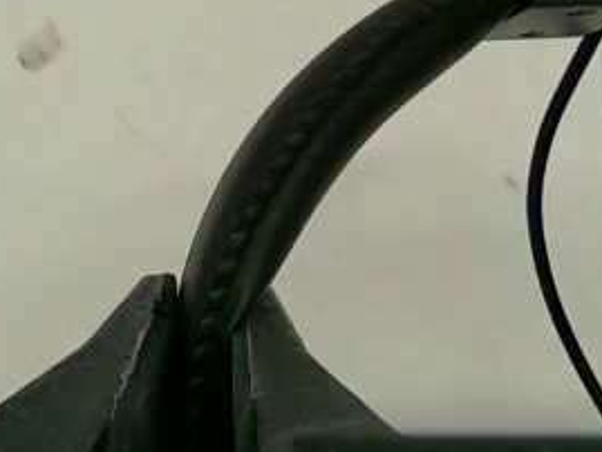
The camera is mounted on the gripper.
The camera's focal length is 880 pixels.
Which lies at the greater depth: the spot at pixel column 502, row 307 or the spot at pixel column 155, row 397?
1) the spot at pixel column 502, row 307
2) the spot at pixel column 155, row 397

1)

depth of the spot at pixel column 99, row 95
1) 0.840 m
2) 0.466 m

2)

What distance is the spot at pixel column 596, row 117 from the camera at?
1) 0.431 m
2) 0.905 m

1)

